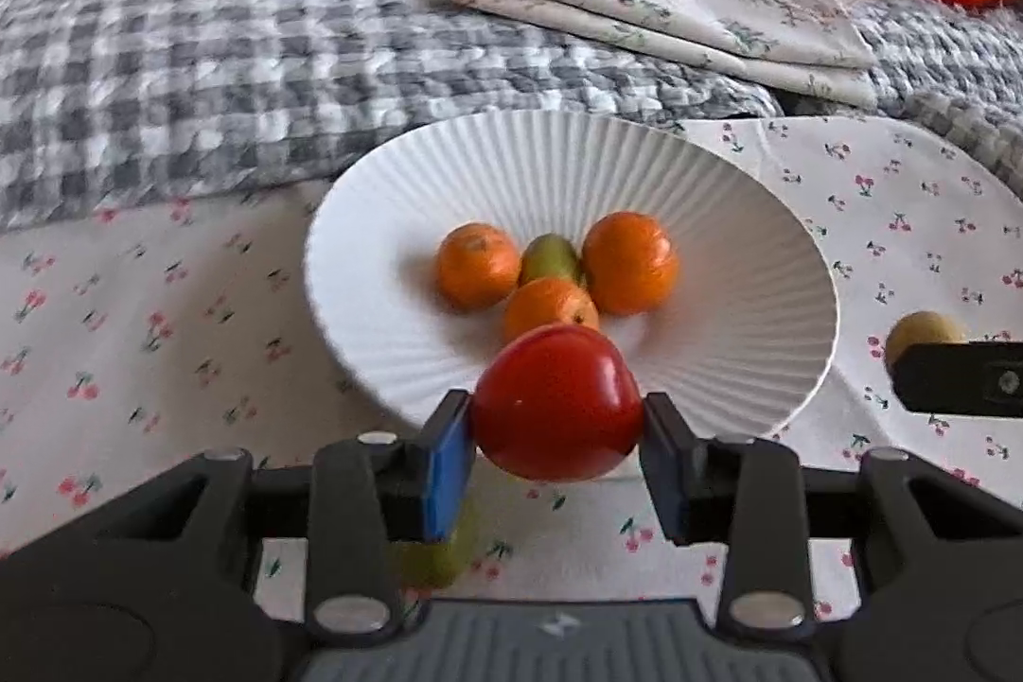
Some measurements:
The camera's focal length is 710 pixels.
Of the two, the cherry-print cloth located at (2, 384) and the red tomato located at (555, 410), the one nearest the camera is the red tomato.
To grasp the red tomato located at (555, 410), the gripper must open about 3 cm.
From where the picture was taken, the white ribbed bowl located at (738, 346) is about 27 cm away.
In the real scene, the white ribbed bowl located at (738, 346) and the green fruit located at (549, 256) are separated by 9 cm, point to point.
